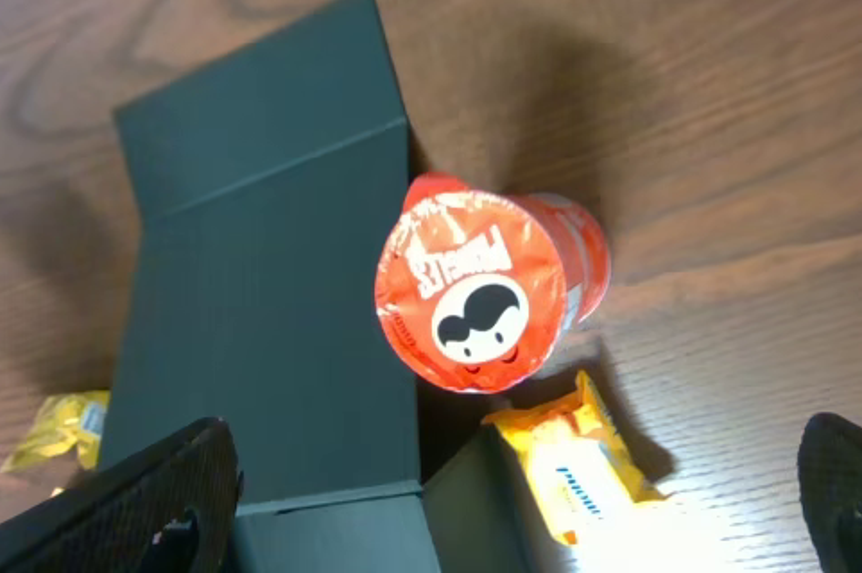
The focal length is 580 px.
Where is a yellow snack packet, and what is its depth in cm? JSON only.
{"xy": [588, 482], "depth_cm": 26.6}
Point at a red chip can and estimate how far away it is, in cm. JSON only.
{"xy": [491, 276], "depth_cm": 20.2}
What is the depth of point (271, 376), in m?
0.277
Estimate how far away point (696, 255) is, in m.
0.270
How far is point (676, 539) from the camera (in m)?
0.283
